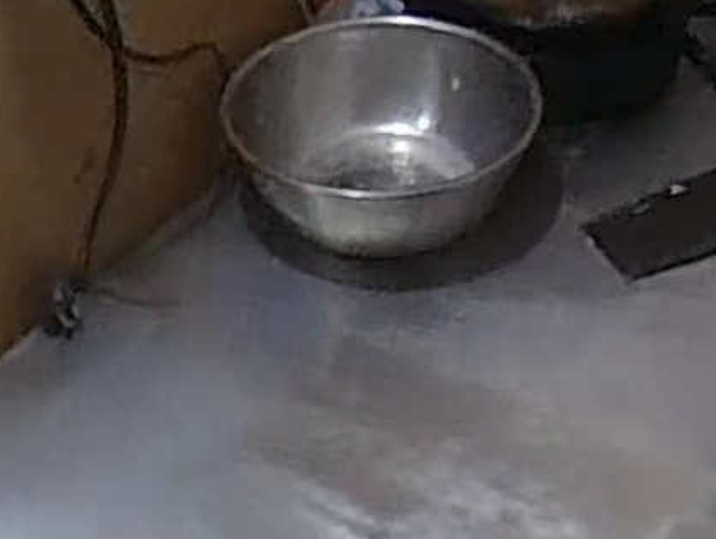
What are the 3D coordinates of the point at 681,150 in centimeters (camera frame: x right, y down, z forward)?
(32.6, -12.0, 120.6)

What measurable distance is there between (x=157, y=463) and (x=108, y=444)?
0.049 meters

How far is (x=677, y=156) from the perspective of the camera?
3.930 feet

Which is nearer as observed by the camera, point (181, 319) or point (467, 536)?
point (467, 536)

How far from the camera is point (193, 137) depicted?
1192 millimetres

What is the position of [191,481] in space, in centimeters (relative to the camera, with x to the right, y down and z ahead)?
(-13.0, 16.5, 94.8)

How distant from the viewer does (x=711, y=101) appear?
1.265m

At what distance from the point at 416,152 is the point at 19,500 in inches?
21.22

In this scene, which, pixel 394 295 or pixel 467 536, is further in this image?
pixel 394 295

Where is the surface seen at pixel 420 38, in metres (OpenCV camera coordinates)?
(0.064, -0.238, 1.228)

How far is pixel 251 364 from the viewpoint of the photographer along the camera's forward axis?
1.048 meters

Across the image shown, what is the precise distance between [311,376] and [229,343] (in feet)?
0.269

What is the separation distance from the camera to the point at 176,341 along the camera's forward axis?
1.059m

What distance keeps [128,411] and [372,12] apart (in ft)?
1.715

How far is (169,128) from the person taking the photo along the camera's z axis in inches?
46.36

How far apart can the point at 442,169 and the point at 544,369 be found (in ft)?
0.991

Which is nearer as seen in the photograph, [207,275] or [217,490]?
[217,490]

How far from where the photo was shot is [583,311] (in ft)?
3.575

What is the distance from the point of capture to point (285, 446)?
974 millimetres

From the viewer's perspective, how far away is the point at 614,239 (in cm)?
114.8

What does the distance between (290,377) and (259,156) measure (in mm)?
288
